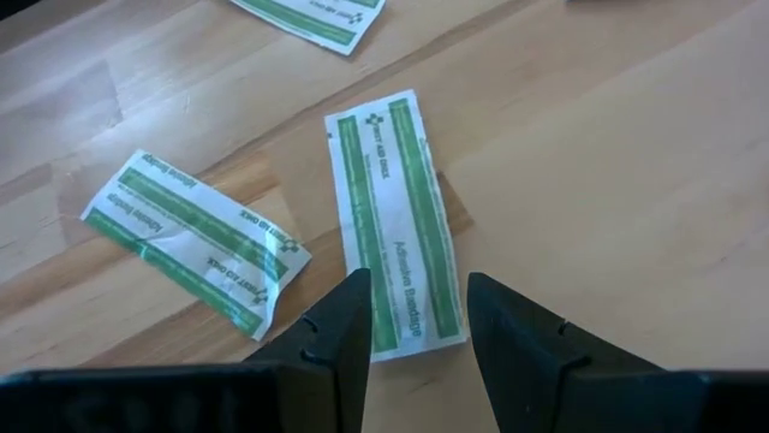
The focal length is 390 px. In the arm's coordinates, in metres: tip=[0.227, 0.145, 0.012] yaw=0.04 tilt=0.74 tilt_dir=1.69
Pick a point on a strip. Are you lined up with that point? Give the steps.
Strip: pixel (391, 217)
Spot straight below the gripper: (423, 294)
Error right in the image ≈ -0.009 m
Error up in the image ≈ 0.025 m
Image right, in the arm's axes = (cos(yaw), sin(yaw)) = (cos(0.04), sin(0.04)) = (0.999, 0.040)
Image up, in the arm's axes = (-sin(yaw), cos(yaw)) = (-0.040, 0.999)
Move = error right * image right + error up * image up = -0.009 * (0.999, 0.040) + 0.025 * (-0.040, 0.999) = (-0.010, 0.025) m
Target = tip + move = (0.227, 0.145) + (-0.010, 0.025) = (0.217, 0.170) m
Length of the move = sqrt((-0.010)^2 + 0.025^2) = 0.027 m
Lined up (within 0.02 m)? 0.027 >= 0.02, so no
